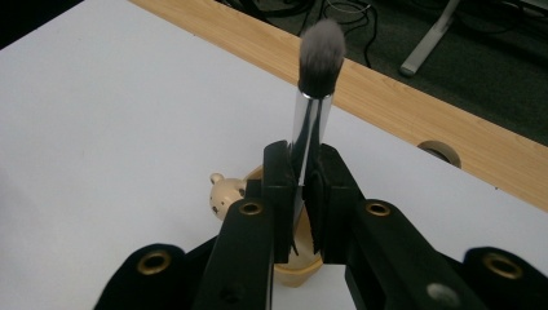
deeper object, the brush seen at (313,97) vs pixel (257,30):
pixel (257,30)
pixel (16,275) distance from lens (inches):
9.5
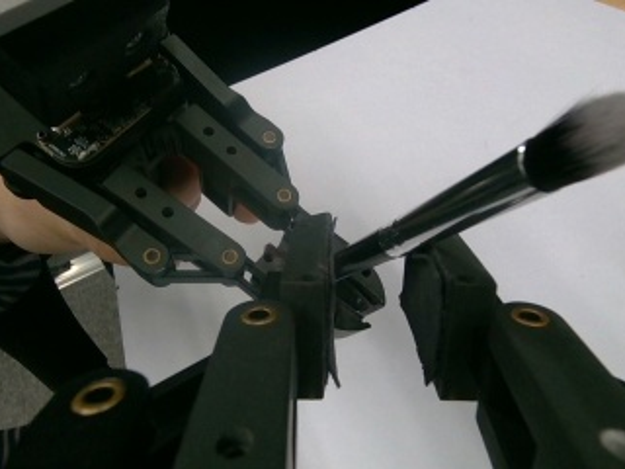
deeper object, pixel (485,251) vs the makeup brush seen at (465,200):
pixel (485,251)
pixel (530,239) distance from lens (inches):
9.8
